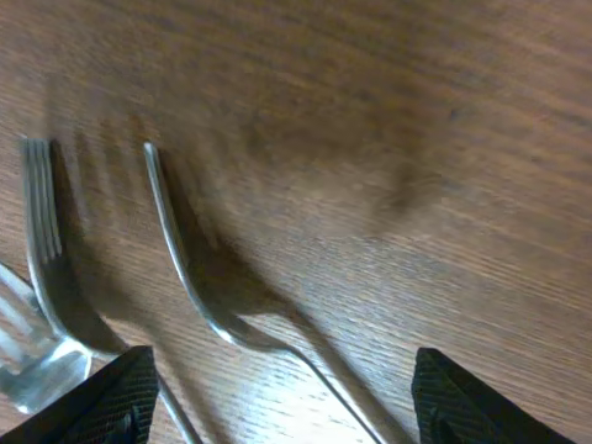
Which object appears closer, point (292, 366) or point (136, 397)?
point (136, 397)

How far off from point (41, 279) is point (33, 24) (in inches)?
3.00

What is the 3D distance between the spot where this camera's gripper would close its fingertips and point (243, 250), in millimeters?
41

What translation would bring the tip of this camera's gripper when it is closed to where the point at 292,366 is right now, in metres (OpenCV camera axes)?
(0.003, 0.014, 0.040)

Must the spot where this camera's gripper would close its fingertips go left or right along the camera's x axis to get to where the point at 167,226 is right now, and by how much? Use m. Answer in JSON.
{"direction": "left", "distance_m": 0.036}

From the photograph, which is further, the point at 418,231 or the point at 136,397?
the point at 418,231

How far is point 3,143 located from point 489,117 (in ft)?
0.47

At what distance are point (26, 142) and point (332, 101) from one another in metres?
0.09

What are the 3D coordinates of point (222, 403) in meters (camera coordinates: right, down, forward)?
(-0.026, 0.063, 0.138)

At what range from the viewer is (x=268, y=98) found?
0.12 meters

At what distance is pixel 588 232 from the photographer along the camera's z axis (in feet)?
0.41

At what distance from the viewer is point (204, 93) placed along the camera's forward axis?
0.12 meters

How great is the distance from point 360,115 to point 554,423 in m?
0.12

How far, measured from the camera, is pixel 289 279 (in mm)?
127

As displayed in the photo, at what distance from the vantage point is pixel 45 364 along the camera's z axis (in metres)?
0.13

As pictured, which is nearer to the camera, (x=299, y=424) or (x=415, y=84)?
(x=415, y=84)

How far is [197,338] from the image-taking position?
132 mm

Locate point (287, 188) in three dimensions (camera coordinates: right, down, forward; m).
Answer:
(-0.003, -0.010, 0.121)

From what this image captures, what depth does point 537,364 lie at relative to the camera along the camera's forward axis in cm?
13.6

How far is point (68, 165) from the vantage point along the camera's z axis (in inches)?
4.65

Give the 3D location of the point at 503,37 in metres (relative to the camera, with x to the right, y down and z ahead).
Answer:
(0.057, -0.051, 0.112)

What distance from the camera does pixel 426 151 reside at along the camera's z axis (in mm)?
120

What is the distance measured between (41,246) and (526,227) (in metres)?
0.15

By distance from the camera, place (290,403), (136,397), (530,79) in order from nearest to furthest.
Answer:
(136,397) → (530,79) → (290,403)

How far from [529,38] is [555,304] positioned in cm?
8.1

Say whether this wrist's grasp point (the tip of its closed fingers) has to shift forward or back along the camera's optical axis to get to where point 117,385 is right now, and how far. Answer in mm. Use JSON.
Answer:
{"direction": "back", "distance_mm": 21}

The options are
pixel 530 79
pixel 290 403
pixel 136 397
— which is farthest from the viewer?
pixel 290 403
